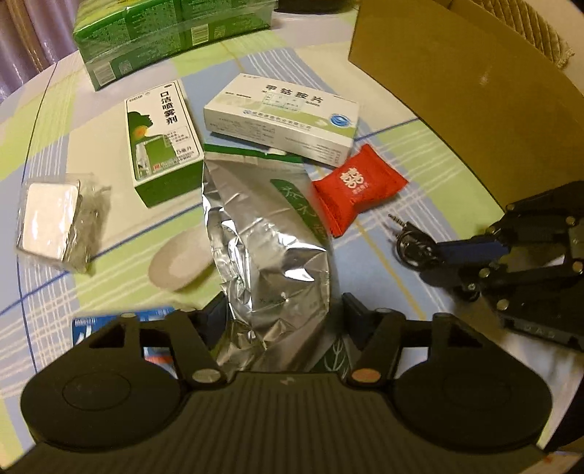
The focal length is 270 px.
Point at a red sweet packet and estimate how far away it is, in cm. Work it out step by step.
Location: (356, 190)
Opposite edges: (339, 167), (370, 208)
Size in the image = √((370 − 339)² + (208 − 167)²) = 51 px
True size ≈ 3.7 cm
Distance from the camera = focal length × true size / size in the image = 270 × 3.7 / 51 = 19.6 cm
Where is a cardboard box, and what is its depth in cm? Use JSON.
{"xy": [474, 102], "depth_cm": 18.3}
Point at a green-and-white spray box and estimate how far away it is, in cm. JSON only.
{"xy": [160, 142], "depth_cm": 17.9}
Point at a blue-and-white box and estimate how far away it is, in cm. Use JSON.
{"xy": [86, 327], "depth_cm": 12.1}
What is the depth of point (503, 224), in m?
0.144
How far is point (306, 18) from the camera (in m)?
0.349
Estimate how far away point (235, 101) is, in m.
0.200
